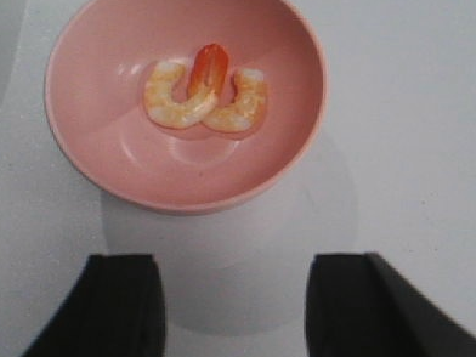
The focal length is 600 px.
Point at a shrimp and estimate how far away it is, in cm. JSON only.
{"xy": [239, 115], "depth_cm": 32.8}
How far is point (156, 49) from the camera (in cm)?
33.9
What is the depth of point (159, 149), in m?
0.33
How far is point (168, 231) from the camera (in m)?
0.32
